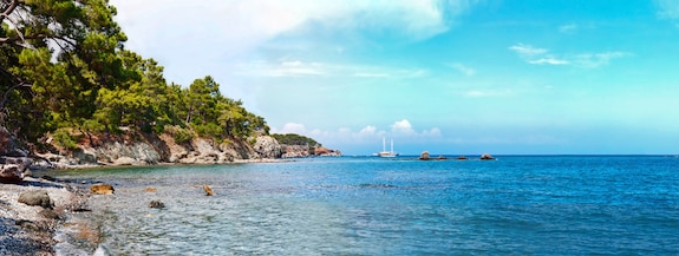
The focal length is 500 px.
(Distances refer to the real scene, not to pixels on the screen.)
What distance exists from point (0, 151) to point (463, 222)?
33.2 m

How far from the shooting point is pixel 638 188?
1990 inches

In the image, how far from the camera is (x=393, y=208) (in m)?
30.3

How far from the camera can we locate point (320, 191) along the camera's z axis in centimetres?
4267

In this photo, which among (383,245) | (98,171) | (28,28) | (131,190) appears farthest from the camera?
(98,171)

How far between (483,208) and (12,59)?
32542 millimetres

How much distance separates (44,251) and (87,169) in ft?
218

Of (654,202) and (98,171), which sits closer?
(654,202)

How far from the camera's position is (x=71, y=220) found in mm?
21181

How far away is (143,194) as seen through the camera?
3564 cm

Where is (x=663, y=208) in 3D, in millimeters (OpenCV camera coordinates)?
(20575, 5111, 32036)

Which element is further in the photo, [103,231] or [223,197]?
[223,197]

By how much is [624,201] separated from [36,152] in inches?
3099

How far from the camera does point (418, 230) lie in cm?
2166

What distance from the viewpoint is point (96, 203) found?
2822 centimetres

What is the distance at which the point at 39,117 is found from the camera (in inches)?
1737

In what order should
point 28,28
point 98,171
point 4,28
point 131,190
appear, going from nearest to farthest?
point 28,28 → point 4,28 → point 131,190 → point 98,171

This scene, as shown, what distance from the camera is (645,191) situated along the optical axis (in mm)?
45812

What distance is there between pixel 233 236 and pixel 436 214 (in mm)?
12505

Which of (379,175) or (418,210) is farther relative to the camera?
(379,175)

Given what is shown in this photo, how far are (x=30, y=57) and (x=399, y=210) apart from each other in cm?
2153

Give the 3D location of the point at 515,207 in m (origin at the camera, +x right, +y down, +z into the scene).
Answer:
(11.19, 5.04, 31.84)

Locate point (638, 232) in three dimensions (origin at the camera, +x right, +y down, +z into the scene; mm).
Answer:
(12953, 4560, 21815)
